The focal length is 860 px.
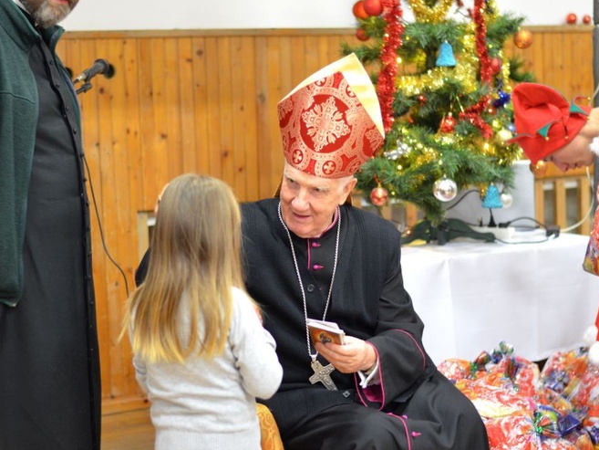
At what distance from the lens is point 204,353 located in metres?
1.94

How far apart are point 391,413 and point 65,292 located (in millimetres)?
971

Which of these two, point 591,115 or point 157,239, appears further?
point 591,115

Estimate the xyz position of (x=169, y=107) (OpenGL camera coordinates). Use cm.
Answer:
(-64, 58, -421)

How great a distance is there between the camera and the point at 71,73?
3.97m

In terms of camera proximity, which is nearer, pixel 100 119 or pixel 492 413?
pixel 492 413

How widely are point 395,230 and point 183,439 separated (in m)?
1.02

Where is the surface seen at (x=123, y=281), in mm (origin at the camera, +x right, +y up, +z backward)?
(-853, -274, -4169)

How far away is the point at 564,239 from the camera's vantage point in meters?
3.88

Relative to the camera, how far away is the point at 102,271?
163 inches

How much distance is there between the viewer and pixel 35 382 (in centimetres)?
224

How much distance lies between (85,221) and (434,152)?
65.3 inches

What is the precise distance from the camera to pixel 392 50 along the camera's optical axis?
140 inches

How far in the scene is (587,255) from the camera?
9.20ft

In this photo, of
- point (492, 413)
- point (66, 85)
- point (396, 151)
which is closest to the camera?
point (66, 85)

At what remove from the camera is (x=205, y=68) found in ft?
14.0

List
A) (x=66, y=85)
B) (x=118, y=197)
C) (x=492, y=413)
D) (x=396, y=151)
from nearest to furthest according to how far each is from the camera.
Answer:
1. (x=66, y=85)
2. (x=492, y=413)
3. (x=396, y=151)
4. (x=118, y=197)

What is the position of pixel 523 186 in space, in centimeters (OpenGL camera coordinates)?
(103, 18, -399)

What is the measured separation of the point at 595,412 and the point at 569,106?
1.11m

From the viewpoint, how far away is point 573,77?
5.51 metres

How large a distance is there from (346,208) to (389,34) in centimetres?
115

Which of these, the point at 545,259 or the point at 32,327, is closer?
the point at 32,327

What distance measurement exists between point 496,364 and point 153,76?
2.10m
